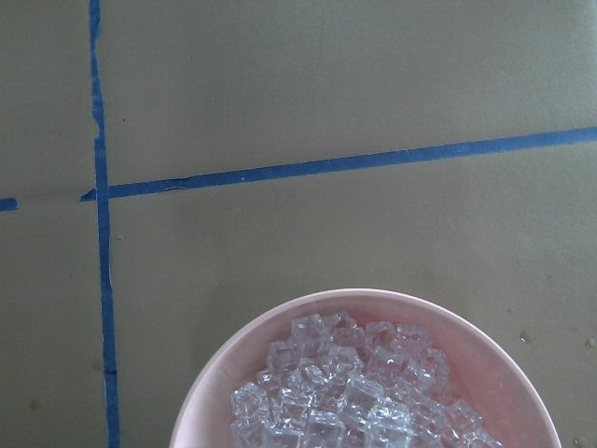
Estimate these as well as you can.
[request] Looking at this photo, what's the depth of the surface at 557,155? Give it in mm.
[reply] 324
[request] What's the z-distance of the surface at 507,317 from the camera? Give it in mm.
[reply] 316
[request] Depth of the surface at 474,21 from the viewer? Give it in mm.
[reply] 338
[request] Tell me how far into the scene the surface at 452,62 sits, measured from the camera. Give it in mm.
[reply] 336
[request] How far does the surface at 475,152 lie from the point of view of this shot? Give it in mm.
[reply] 329
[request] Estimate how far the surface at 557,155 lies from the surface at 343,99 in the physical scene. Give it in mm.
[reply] 167
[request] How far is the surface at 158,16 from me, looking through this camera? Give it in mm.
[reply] 359
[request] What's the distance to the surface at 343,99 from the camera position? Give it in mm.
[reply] 340
